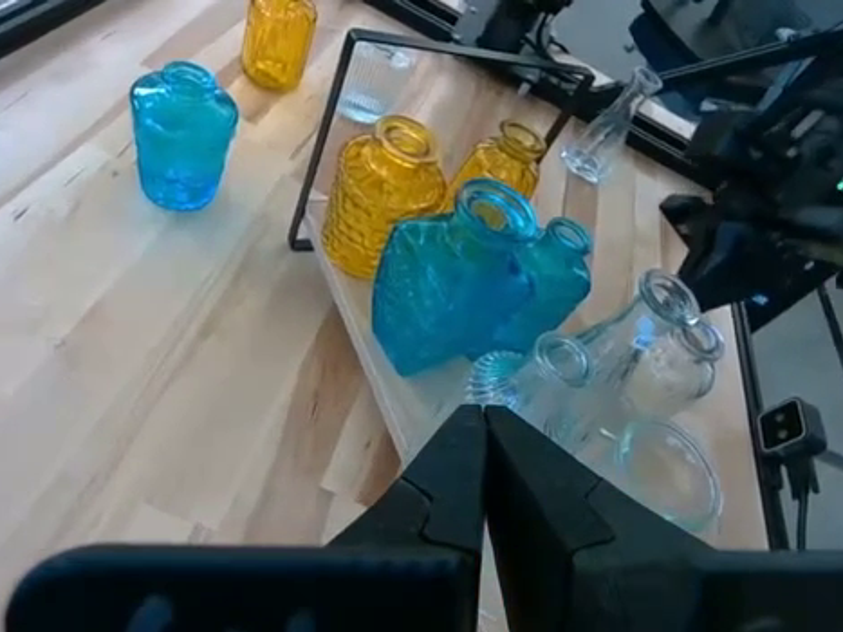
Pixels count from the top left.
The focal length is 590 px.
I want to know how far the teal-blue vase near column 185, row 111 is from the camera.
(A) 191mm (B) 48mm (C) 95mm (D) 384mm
D

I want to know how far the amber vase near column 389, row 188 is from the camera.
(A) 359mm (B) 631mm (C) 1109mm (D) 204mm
A

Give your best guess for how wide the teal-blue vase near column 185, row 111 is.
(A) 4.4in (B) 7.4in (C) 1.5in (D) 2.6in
D

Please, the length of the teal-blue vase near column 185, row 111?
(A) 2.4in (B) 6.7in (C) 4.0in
C

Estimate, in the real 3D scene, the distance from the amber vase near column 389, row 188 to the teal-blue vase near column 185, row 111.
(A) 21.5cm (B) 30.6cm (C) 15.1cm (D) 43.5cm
C

